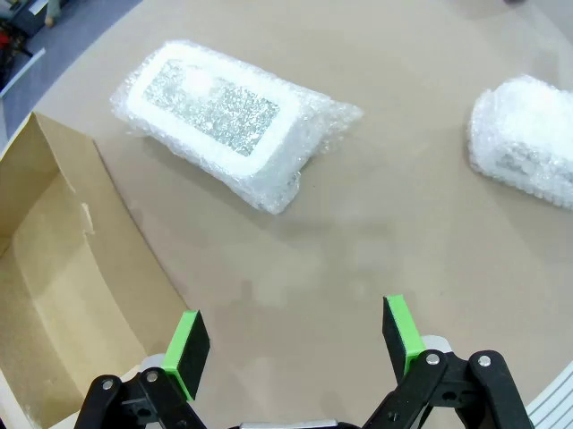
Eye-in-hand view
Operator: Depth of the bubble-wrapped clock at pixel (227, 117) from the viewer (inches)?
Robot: Approx. 8.2 in
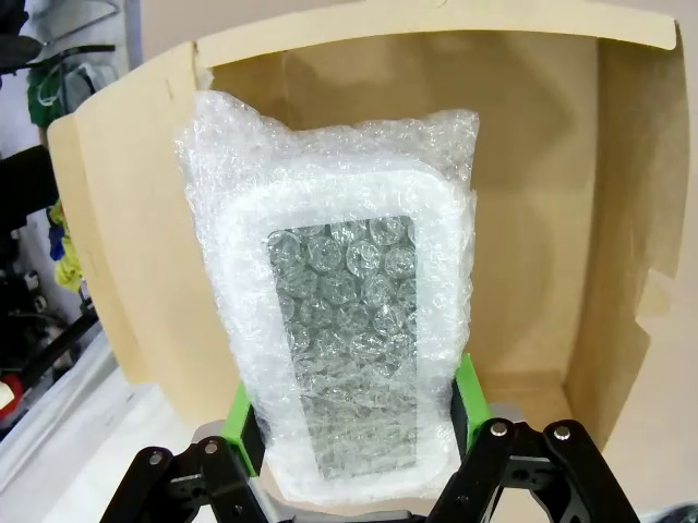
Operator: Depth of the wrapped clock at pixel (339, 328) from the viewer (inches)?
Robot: Approx. 4.5 in
